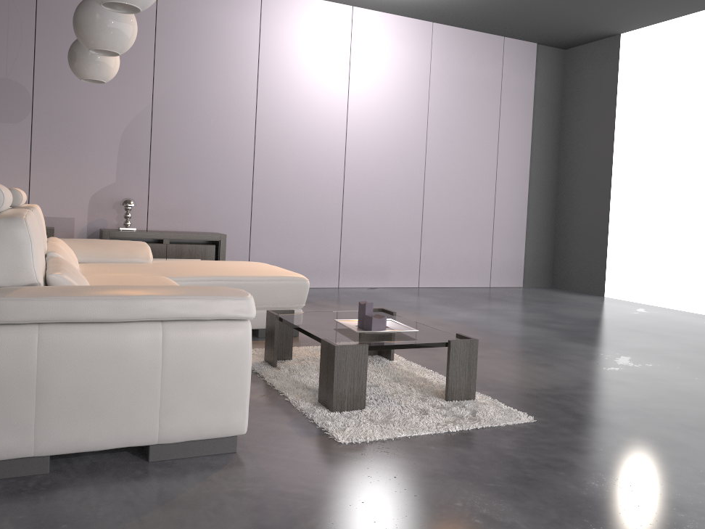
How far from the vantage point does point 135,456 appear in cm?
210

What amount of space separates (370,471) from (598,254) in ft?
20.2

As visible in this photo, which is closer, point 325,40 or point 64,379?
point 64,379

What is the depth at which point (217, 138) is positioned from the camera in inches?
244

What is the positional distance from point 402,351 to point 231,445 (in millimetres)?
1866

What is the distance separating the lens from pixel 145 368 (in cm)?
199

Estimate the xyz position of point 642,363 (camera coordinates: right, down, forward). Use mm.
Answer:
(1751, 594, 3926)

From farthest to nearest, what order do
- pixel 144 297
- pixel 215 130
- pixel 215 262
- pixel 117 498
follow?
pixel 215 130 → pixel 215 262 → pixel 144 297 → pixel 117 498

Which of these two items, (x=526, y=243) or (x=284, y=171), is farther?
(x=526, y=243)

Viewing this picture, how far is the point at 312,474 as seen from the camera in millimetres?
2036

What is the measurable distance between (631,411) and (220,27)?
16.5 ft

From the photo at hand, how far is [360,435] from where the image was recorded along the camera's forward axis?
7.85ft

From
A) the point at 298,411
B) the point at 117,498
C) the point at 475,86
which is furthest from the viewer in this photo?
the point at 475,86

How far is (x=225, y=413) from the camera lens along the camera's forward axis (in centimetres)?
212

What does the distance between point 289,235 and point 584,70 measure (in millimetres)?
4159

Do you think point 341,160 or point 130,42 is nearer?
point 130,42

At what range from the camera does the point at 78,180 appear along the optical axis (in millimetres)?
5720

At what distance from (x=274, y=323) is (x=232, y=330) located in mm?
1178

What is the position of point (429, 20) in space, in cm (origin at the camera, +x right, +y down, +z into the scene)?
(86, -272, 704)

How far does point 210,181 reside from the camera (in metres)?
6.22

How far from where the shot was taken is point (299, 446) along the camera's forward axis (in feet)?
7.42

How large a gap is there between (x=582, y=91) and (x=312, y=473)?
22.8 ft

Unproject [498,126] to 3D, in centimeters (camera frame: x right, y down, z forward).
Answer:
(175, -165, 761)
